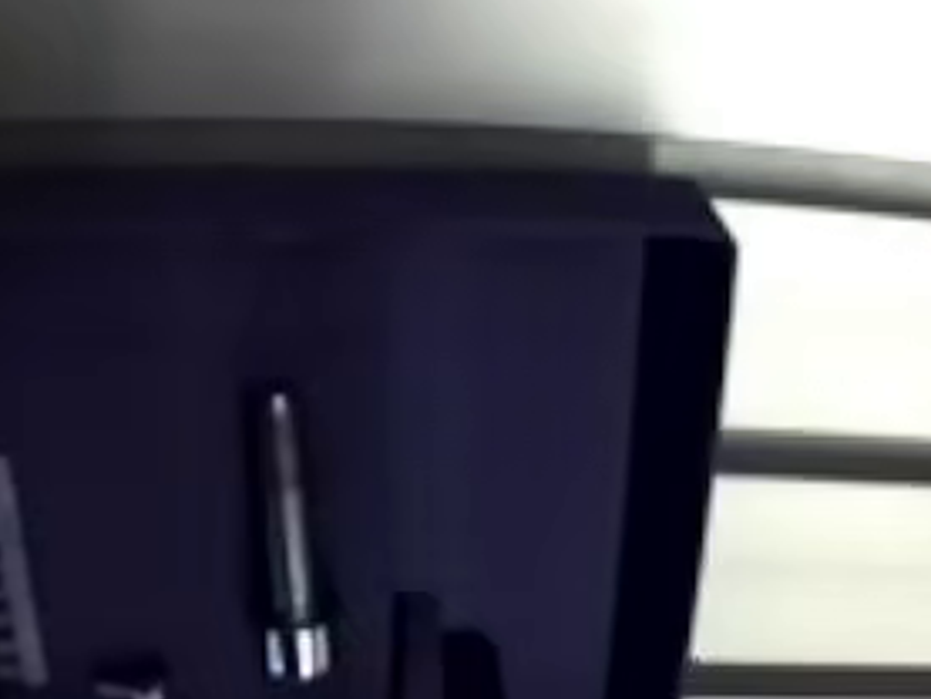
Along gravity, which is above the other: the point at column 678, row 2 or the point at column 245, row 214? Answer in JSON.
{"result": "point at column 245, row 214"}

